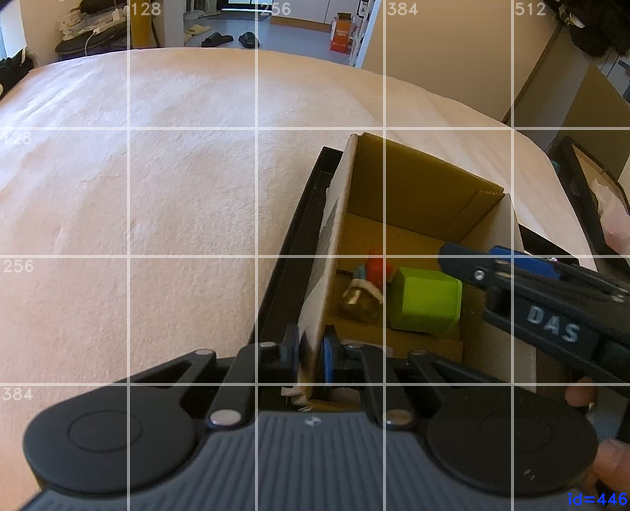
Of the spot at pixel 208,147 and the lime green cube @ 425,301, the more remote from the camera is the spot at pixel 208,147.
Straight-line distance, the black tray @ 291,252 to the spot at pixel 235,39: 210.9 centimetres.
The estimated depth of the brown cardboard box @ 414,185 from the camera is 23.7 centimetres.
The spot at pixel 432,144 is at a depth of 41.8 centimetres.
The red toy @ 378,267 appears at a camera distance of 22.6 centimetres.
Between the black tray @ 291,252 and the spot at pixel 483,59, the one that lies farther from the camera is the spot at pixel 483,59.
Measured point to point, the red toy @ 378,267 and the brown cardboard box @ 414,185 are 8.0 centimetres apart.
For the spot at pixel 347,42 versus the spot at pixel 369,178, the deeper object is the spot at pixel 347,42.
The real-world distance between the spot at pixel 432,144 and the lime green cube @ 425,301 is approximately 32.7 centimetres.
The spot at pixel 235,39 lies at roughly 157.7 centimetres from the camera.
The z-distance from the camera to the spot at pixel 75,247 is 22.0 centimetres.
